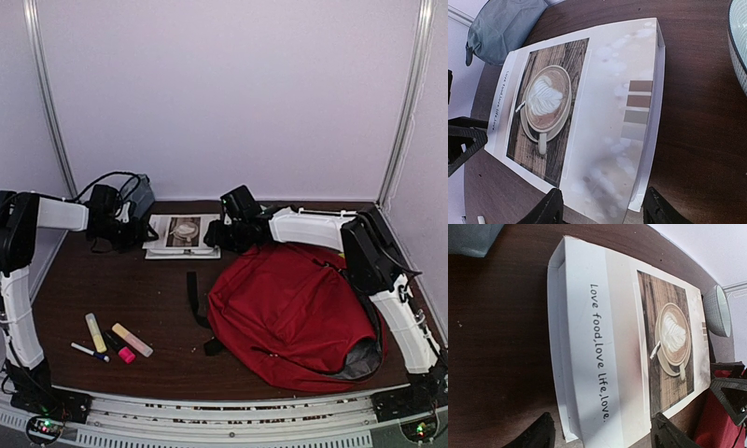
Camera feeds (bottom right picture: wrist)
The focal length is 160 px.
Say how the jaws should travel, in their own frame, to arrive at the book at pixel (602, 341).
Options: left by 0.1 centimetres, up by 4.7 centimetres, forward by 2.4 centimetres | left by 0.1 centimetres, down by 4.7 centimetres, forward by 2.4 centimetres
left by 0.1 centimetres, up by 4.7 centimetres, forward by 2.4 centimetres

